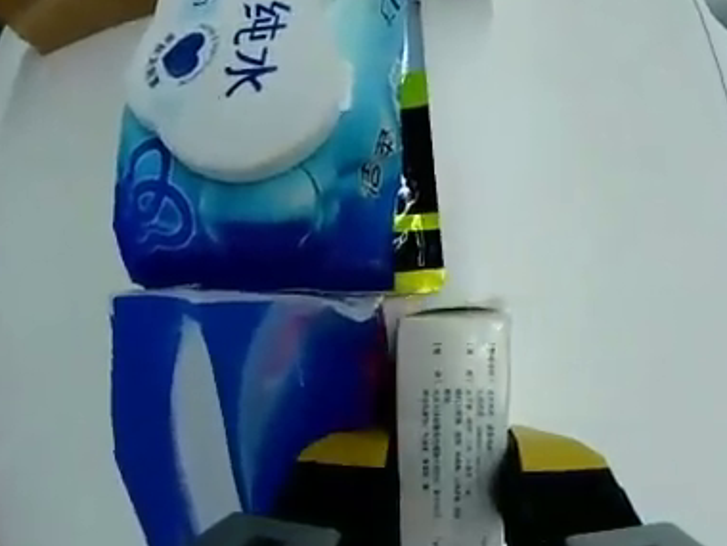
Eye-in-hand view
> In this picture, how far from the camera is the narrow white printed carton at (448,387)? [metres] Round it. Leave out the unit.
0.09
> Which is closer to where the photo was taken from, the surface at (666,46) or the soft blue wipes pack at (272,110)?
soft blue wipes pack at (272,110)
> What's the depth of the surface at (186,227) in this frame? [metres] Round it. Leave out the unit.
0.11
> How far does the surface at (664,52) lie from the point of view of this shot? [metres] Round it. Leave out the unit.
0.15
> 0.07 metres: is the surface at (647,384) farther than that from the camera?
Yes.
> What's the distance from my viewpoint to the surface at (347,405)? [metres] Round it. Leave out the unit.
0.11
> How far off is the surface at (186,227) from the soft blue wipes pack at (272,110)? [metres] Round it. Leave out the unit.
0.04
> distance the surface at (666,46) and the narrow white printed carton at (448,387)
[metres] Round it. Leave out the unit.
0.22
